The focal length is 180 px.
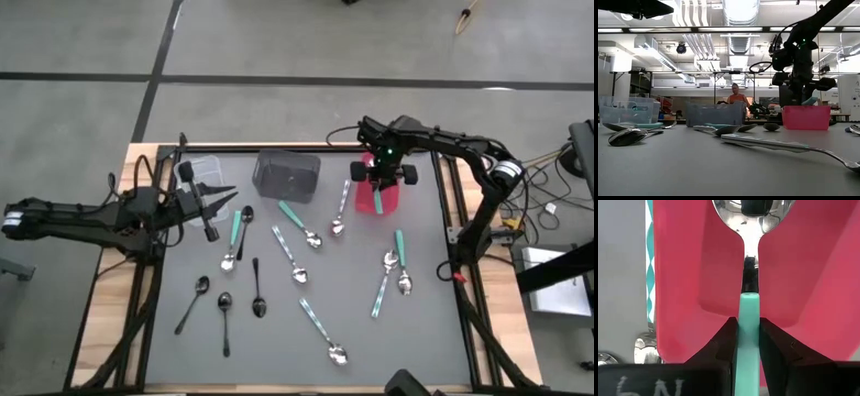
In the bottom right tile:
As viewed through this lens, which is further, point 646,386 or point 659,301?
point 659,301

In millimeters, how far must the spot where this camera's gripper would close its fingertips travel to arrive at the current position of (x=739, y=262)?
70

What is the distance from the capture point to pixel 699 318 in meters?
0.19

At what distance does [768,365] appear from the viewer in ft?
0.28

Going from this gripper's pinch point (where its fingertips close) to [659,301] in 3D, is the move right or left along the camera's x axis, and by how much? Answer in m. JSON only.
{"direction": "left", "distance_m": 0.057}

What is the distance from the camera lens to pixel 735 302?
18.0 cm

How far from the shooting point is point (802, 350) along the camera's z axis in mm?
67

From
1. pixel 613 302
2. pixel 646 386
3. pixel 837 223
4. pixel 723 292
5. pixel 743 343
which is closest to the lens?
pixel 646 386

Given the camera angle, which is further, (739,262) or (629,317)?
(629,317)

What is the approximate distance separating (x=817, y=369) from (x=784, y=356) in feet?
0.07

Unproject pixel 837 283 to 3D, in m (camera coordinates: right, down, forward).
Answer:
(0.085, -0.012, 0.134)

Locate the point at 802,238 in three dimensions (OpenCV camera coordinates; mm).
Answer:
(59, -48, 140)

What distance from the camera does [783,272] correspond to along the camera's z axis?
157 millimetres

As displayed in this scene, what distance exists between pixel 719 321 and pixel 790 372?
0.13 metres

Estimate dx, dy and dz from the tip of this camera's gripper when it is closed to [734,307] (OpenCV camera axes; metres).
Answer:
(-0.008, -0.008, 0.074)

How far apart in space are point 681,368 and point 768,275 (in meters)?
0.14

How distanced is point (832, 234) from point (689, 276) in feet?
0.41

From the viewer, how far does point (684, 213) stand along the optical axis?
13.9 centimetres

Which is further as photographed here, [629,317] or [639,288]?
[629,317]

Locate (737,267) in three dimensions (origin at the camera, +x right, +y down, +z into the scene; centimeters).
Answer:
(0.7, -2.8, 16.1)

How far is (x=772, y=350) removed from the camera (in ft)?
0.26

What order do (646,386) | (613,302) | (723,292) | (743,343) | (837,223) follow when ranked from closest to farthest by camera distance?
(646,386) < (743,343) < (837,223) < (723,292) < (613,302)

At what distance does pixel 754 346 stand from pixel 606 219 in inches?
6.51

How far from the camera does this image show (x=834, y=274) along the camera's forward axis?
13.7 centimetres

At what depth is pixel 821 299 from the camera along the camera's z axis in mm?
155

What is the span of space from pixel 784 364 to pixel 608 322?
23.1 cm

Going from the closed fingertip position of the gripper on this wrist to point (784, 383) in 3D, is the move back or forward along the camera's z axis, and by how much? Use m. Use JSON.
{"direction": "back", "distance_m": 0.043}
